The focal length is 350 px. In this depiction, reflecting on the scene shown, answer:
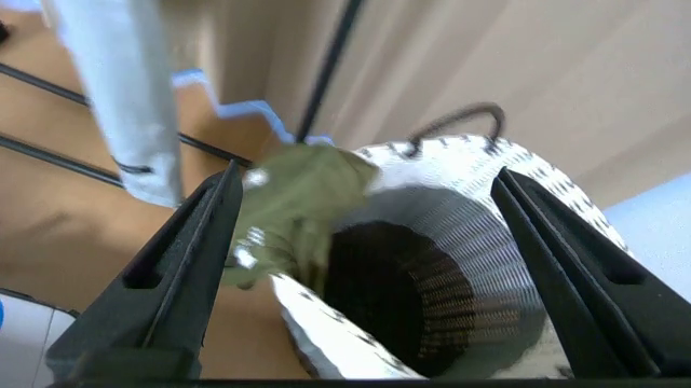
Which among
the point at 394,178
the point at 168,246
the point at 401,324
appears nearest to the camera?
the point at 168,246

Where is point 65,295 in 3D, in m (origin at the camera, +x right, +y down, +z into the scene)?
(-0.490, 0.172, 0.604)

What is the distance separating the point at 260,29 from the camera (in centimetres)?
74.6

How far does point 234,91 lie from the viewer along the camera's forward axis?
35.45 inches

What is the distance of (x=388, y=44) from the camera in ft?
2.403

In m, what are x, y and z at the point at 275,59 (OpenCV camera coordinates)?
(-0.164, -0.322, 0.819)

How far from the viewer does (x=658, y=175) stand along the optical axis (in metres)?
0.698

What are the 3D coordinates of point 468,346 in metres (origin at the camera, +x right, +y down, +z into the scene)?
(0.236, 0.290, 0.680)

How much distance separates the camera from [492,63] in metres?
0.728

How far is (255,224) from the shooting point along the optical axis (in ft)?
1.065

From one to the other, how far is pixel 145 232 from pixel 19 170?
0.250m

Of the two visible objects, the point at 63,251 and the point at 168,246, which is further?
the point at 63,251

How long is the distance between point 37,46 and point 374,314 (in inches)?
36.94

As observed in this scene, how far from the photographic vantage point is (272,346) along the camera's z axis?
69.4 centimetres

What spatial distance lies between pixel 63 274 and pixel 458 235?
72.0cm

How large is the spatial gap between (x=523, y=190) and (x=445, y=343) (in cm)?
69.1

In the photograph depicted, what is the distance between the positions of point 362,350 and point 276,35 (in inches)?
26.79

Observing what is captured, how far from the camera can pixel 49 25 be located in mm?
778

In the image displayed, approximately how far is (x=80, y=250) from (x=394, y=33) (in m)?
0.728

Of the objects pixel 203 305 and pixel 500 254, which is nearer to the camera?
pixel 203 305

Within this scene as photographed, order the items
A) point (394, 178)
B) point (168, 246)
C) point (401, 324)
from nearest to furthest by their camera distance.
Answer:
point (168, 246) < point (394, 178) < point (401, 324)

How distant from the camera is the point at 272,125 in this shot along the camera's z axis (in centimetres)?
94.8
